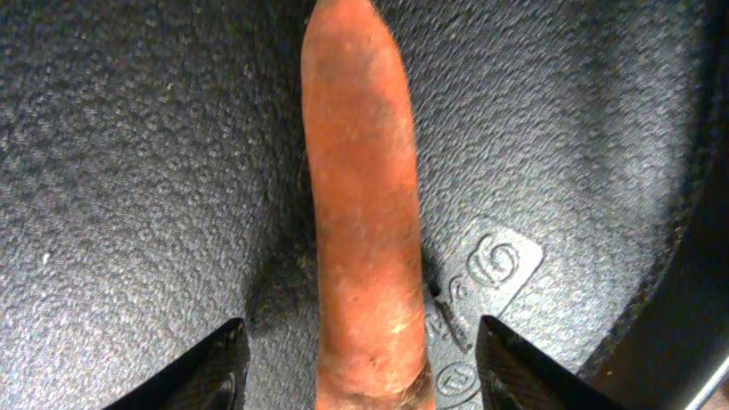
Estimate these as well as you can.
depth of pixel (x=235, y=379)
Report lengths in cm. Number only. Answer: 8.6
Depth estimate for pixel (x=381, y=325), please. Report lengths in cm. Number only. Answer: 8.0
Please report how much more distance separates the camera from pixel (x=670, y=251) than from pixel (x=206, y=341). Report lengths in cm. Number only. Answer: 3.3
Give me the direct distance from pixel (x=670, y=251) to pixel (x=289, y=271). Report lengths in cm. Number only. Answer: 11.3
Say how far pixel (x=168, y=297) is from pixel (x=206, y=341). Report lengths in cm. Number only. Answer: 2.4
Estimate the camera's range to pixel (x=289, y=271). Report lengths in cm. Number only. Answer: 9.6
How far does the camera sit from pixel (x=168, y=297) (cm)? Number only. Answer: 9.4
